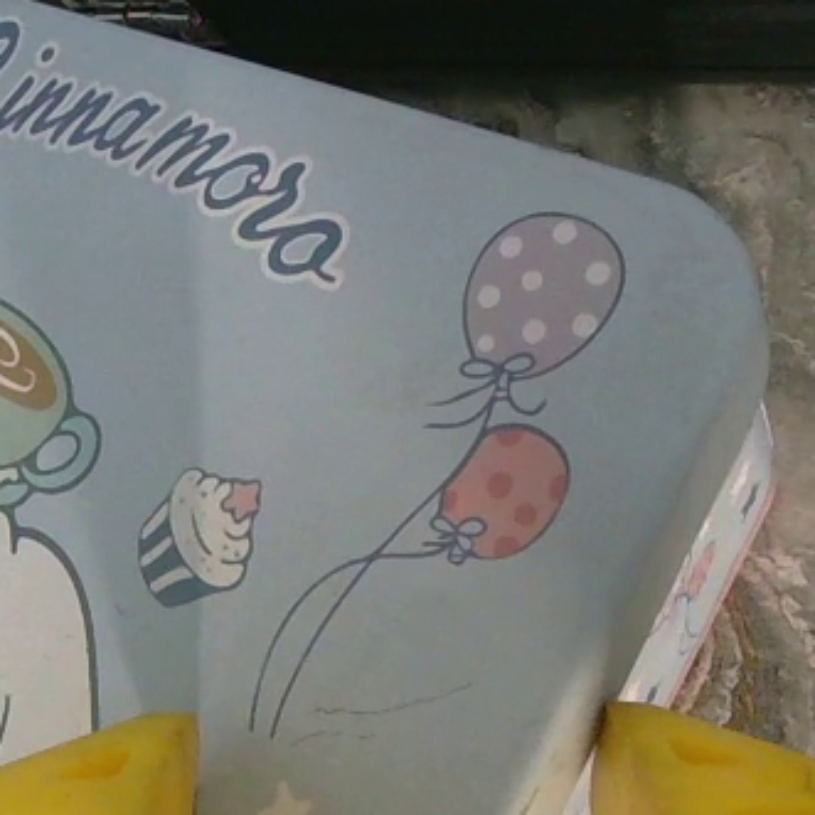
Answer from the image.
Input: Q: Based on the wrist camera image, which vertical direction must the end effector shift to point directly at the tin at pixel (343, 373)?
Output: up
